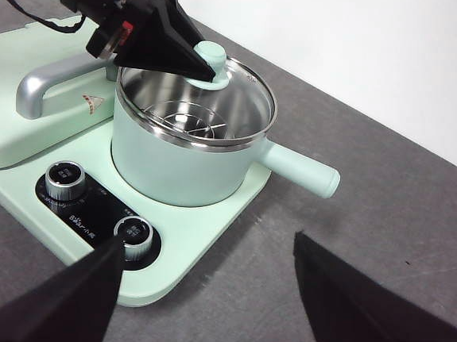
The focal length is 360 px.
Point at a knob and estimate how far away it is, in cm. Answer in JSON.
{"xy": [65, 180], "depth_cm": 32.0}
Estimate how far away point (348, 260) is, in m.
0.43
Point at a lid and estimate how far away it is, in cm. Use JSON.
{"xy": [228, 111], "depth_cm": 40.4}
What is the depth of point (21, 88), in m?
0.33
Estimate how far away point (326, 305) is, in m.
0.10
